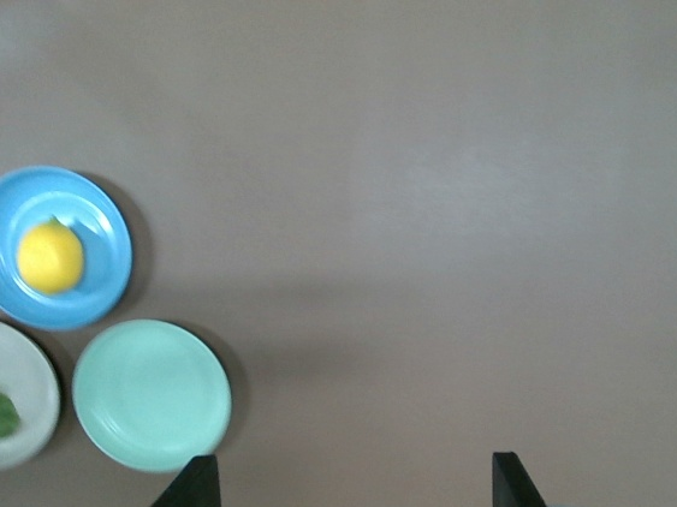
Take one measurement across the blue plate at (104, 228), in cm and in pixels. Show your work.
True size ≈ 19.7 cm
Edge pixels: (66, 170), (66, 329)
Size in the image = 329 - 170 = 159 px
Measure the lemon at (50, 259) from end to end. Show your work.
True size ≈ 7.7 cm
Edge pixels: (26, 283), (75, 235)
Size in the image = √((75 - 26)² + (283 - 235)²) = 69 px
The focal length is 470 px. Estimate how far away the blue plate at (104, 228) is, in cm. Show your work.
Depth = focal length × true size / size in the image = 470 × 19.7 / 159 = 58.2 cm
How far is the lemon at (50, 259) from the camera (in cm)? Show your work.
Depth = focal length × true size / size in the image = 470 × 7.7 / 69 = 52.4 cm
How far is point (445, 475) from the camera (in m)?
0.621
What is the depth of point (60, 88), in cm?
56.2
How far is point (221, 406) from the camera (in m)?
0.597
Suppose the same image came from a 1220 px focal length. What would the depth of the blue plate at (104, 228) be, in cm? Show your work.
Depth = focal length × true size / size in the image = 1220 × 19.7 / 159 = 151.2 cm
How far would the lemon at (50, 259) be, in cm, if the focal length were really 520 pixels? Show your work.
Depth = focal length × true size / size in the image = 520 × 7.7 / 69 = 58.0 cm
